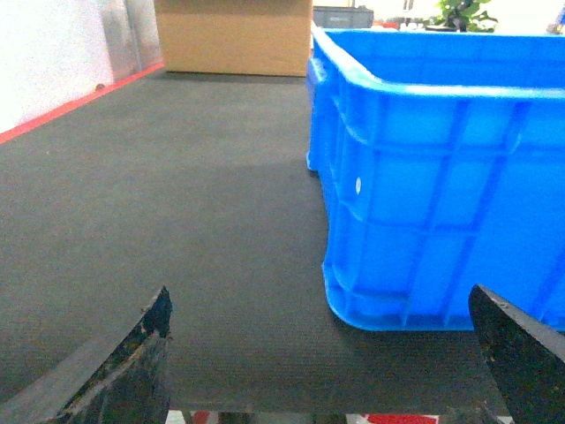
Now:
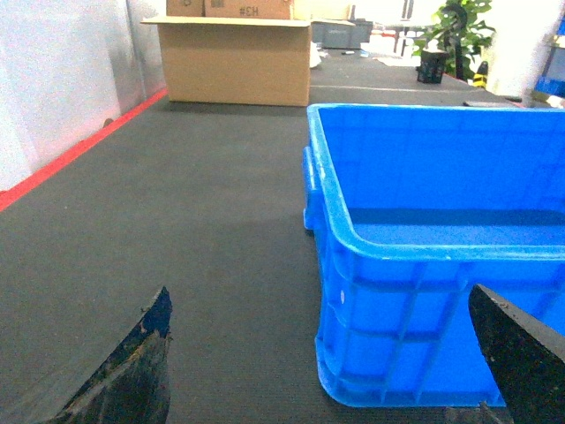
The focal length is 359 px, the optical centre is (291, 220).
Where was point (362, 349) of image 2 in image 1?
[382, 251]
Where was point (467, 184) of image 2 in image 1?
hidden
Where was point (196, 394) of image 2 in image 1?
[183, 319]
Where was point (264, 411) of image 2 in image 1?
[263, 337]
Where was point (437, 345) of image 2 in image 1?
[475, 242]
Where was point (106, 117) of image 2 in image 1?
[97, 82]
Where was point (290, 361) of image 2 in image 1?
[294, 289]
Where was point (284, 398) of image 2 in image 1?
[287, 325]
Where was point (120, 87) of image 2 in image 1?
[113, 51]
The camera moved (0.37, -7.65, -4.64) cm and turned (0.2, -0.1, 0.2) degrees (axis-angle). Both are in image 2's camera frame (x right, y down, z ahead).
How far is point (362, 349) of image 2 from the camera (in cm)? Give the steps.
Match in image 1: (382, 251)
Lens distortion: small
With the camera's turn undone = (382, 251) rotated by (-0.2, 0.1, -0.2) degrees = (383, 252)
Shift in y = 252 − 349 = -97 px
Pixels from centre = 252 − 220 = 32 px
Depth = (focal length × move down − pixels from centre × move ahead) ÷ shift = (359 × (-7.65) − 32 × (-4.64)) ÷ (-97) = (-2746.35 − (-148.48)) ÷ (-97) = -2597.87 ÷ (-97) = 26.8 cm
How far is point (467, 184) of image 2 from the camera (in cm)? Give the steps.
Match in image 1: hidden, so can't triangulate
Depth ≈ 54.4 cm
